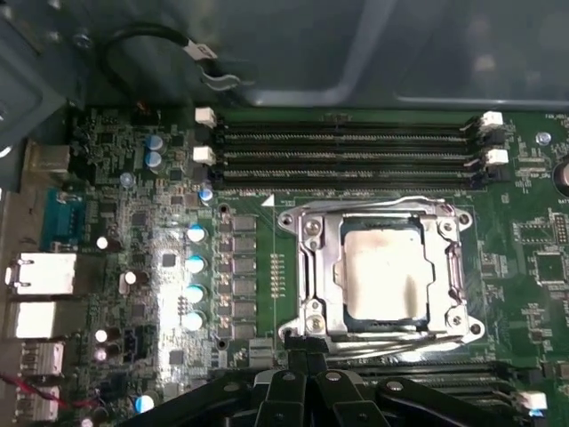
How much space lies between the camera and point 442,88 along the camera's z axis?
0.181 meters

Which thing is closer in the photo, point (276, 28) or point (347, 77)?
point (276, 28)

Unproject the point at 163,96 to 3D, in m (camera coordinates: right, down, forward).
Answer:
(-0.063, -0.064, 0.184)

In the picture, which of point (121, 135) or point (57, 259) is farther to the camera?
point (121, 135)

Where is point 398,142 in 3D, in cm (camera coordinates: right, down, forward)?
(6.3, -4.1, 19.0)

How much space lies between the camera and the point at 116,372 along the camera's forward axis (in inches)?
6.50

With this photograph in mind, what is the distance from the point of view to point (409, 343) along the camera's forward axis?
6.82 inches

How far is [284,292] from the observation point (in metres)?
0.176

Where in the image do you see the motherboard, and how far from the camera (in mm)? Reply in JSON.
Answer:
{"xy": [133, 222], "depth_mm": 179}

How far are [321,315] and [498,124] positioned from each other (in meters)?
0.134

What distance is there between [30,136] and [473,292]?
0.741ft

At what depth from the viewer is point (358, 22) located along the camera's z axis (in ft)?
0.450

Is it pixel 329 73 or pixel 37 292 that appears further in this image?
pixel 329 73

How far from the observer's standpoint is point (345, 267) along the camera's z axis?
0.568 feet

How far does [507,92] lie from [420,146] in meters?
0.053

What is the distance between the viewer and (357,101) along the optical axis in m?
0.193

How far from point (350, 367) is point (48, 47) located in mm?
183

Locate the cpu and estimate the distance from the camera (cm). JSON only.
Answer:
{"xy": [382, 271], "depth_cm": 17.3}

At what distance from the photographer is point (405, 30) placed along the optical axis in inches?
5.53
